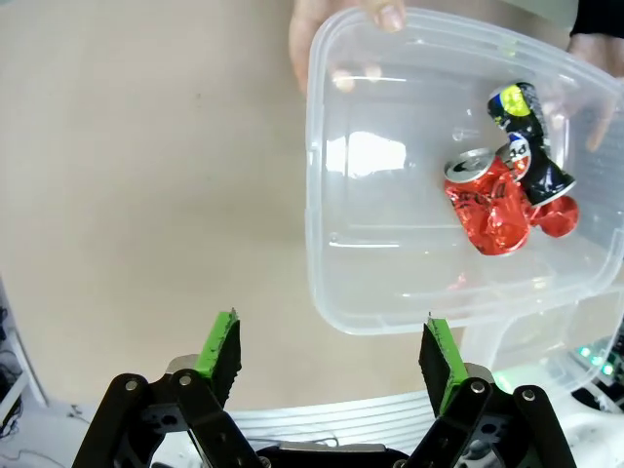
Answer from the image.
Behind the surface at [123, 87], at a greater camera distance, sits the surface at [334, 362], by 15.0 centimeters.
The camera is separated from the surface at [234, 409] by 47.9 centimeters.
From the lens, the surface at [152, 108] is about 34.0 centimeters away.
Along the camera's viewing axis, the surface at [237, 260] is 40.8 centimeters out.
